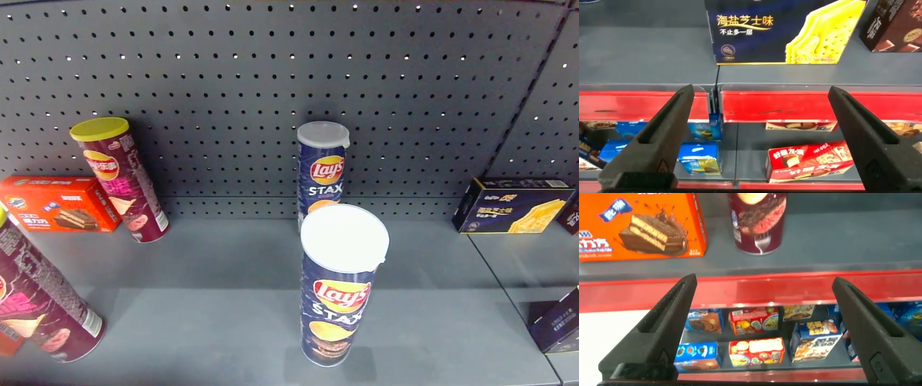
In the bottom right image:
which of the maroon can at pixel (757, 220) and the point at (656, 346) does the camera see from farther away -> The maroon can at pixel (757, 220).
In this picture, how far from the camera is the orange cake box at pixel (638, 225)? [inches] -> 7.7 inches.
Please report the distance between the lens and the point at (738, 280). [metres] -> 0.207 metres.
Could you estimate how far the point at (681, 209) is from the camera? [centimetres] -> 18.5 centimetres.
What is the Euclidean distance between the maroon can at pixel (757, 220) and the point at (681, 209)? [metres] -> 0.082 metres.
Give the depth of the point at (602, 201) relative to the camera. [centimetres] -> 17.8 centimetres.
